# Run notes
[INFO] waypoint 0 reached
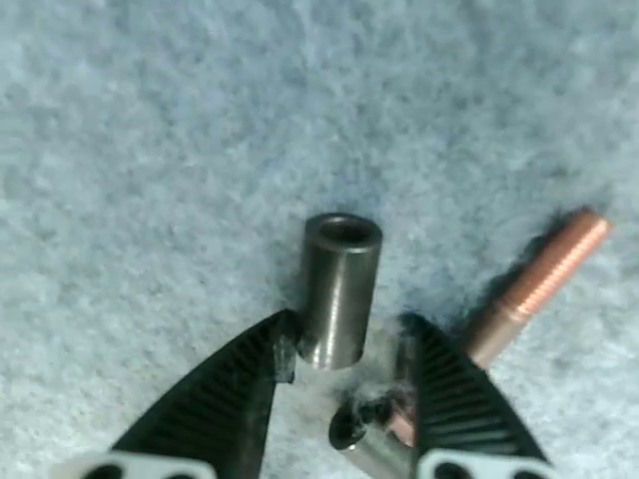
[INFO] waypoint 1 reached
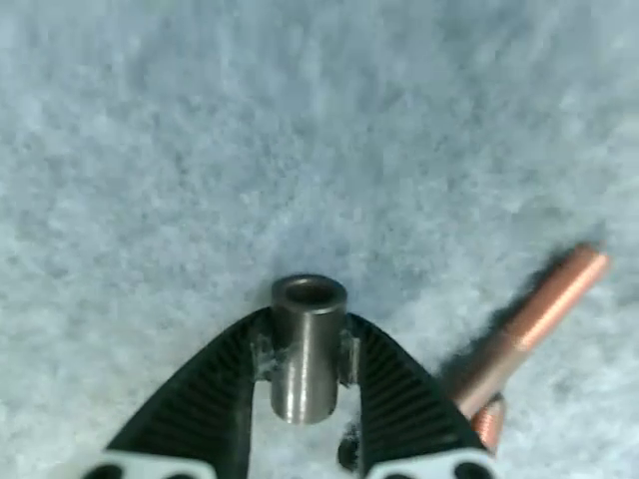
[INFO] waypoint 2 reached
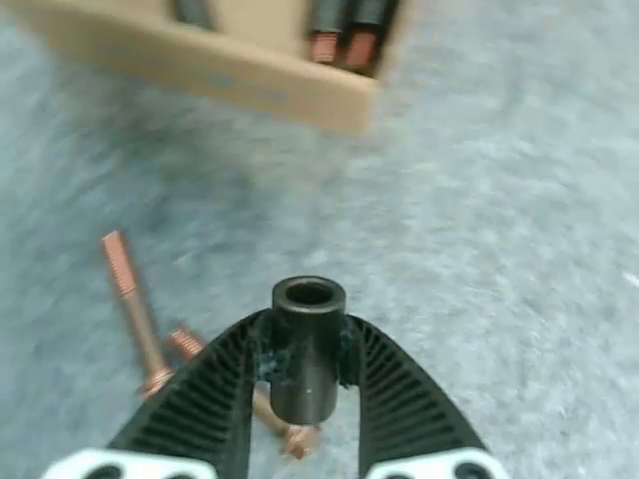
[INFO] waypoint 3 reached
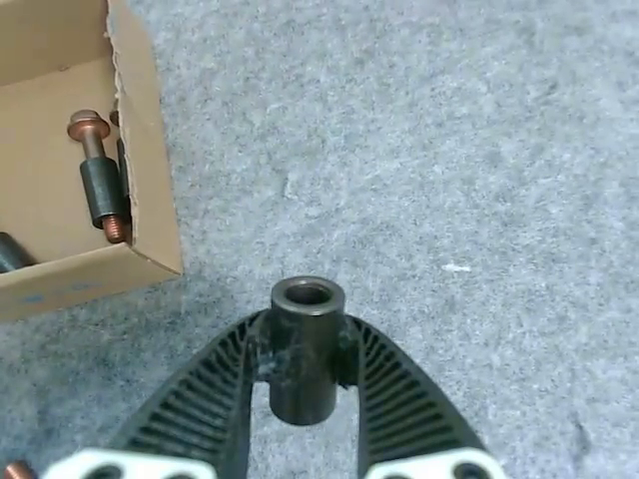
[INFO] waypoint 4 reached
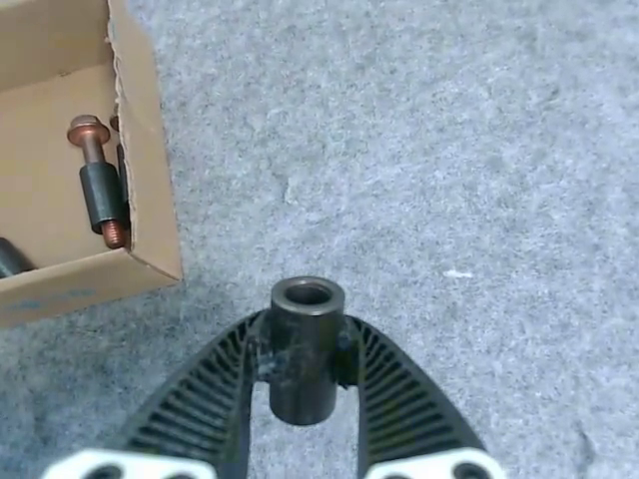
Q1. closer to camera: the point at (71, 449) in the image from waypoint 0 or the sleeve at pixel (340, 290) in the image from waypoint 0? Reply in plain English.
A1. Of the point at (71, 449) in the image from waypoint 0 and the sleeve at pixel (340, 290) in the image from waypoint 0, nearest the camera position is the sleeve at pixel (340, 290) in the image from waypoint 0.

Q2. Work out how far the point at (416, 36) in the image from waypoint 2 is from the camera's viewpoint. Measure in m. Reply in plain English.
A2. The distance from the camera to the point at (416, 36) in the image from waypoint 2 is 0.205 metres.

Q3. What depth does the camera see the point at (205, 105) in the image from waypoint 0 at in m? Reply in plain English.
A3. The point at (205, 105) in the image from waypoint 0 is at a depth of 0.096 metres.

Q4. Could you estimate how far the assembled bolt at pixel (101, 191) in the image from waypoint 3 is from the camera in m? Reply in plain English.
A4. The camera sees the assembled bolt at pixel (101, 191) in the image from waypoint 3 at a depth of 0.225 metres.

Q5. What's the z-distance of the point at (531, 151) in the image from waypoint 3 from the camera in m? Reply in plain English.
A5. In camera coordinates, the point at (531, 151) in the image from waypoint 3 has a depth of 0.220 metres.

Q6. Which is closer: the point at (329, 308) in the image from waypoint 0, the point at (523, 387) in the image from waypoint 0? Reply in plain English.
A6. Between the point at (329, 308) in the image from waypoint 0 and the point at (523, 387) in the image from waypoint 0, the one closer to the camera is the point at (329, 308) in the image from waypoint 0.

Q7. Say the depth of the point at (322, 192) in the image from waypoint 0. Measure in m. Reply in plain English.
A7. The point at (322, 192) in the image from waypoint 0 has a depth from the camera of 0.104 metres.

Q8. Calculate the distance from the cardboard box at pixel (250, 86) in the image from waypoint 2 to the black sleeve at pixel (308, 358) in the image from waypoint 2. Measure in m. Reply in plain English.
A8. From the cardboard box at pixel (250, 86) in the image from waypoint 2 to the black sleeve at pixel (308, 358) in the image from waypoint 2 it is 0.111 metres.

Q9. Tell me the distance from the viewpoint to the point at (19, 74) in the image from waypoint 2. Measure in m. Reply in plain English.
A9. The z-distance from the camera to the point at (19, 74) in the image from waypoint 2 is 0.208 metres.

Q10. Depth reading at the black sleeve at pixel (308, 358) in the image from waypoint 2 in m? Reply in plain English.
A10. Measured from the camera, the black sleeve at pixel (308, 358) in the image from waypoint 2 is 0.109 metres away.

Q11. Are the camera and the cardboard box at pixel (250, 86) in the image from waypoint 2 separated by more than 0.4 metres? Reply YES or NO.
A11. NO

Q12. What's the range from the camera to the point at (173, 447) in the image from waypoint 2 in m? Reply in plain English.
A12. The range from the camera to the point at (173, 447) in the image from waypoint 2 is 0.079 metres.

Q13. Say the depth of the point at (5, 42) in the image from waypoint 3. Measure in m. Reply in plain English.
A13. The distance between the lens and the point at (5, 42) in the image from waypoint 3 is 0.242 metres.

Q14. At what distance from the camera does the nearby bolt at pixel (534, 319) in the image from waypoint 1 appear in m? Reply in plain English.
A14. From where the picture was taken, the nearby bolt at pixel (534, 319) in the image from waypoint 1 is about 0.111 metres away.

